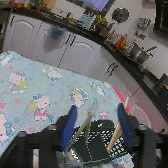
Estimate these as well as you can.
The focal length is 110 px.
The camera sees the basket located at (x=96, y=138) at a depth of 0.25 m.
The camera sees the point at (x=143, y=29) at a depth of 1.38 m.
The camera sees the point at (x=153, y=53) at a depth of 1.17 m.
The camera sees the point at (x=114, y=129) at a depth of 0.26 m.
